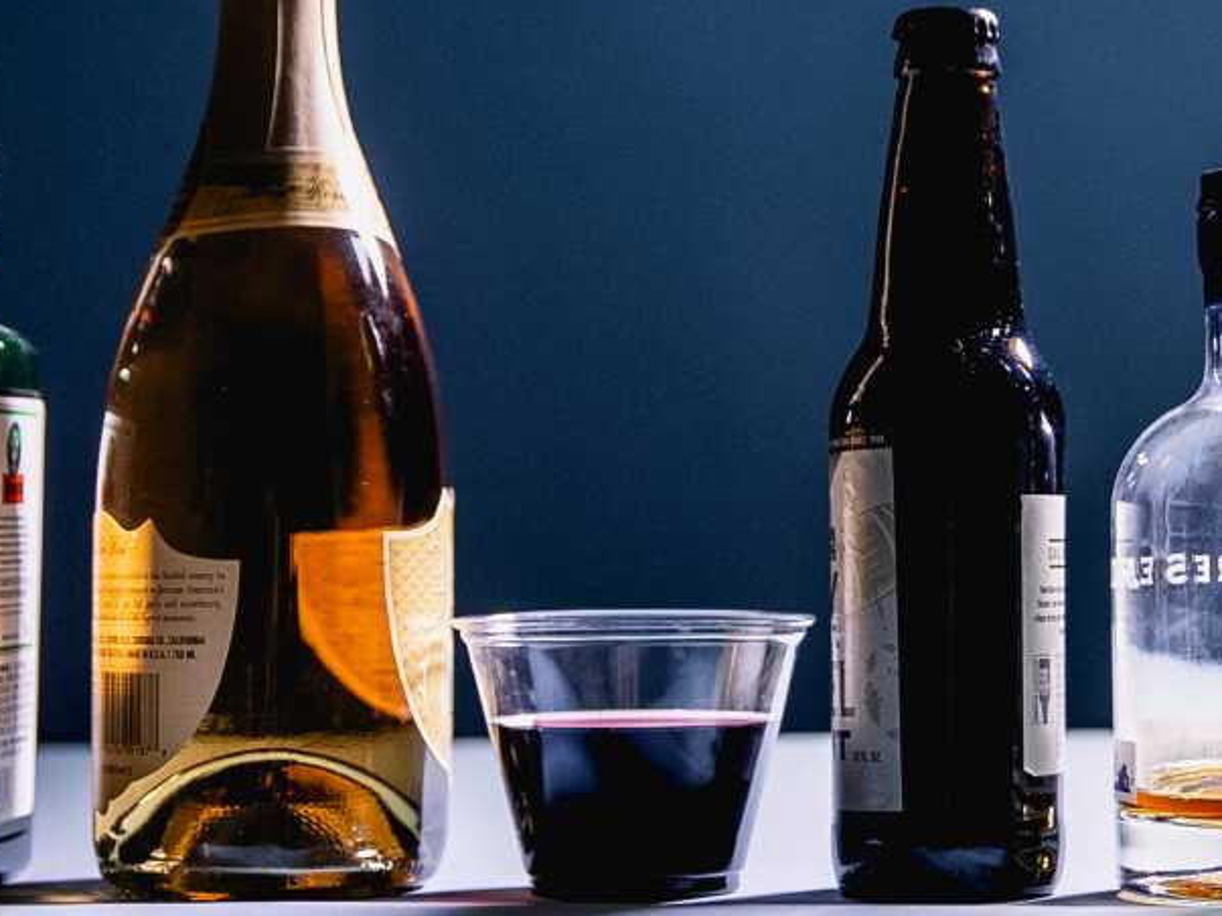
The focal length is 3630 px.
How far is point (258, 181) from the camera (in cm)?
98.1
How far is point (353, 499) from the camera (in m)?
0.945
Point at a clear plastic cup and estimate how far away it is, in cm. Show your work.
Position in the image: (631, 742)
Opposite edges: (623, 613), (649, 898)
Size in pixels = sqrt((649 - 623)**2 + (898 - 613)**2) = 286 px
Actual size ~ 7.0 cm
Distance from the camera = focal length * actual size / size in pixels = 3630 * 7.0 / 286 = 88.8 cm
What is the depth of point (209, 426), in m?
0.947
